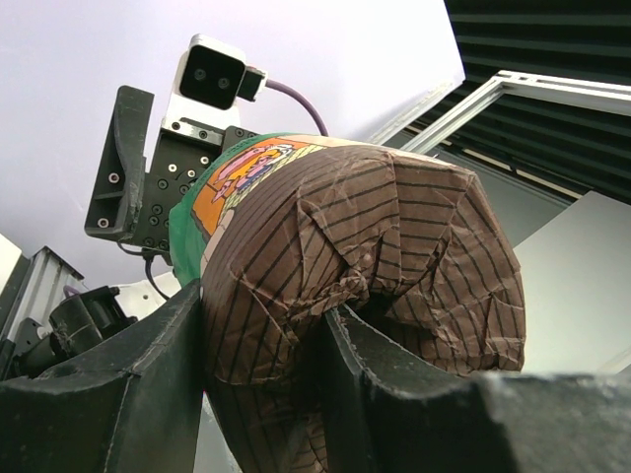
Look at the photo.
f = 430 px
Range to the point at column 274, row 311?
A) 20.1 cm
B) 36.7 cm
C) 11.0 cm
C
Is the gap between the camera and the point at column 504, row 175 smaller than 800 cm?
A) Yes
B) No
A
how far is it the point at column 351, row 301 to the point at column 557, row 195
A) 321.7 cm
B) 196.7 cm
A
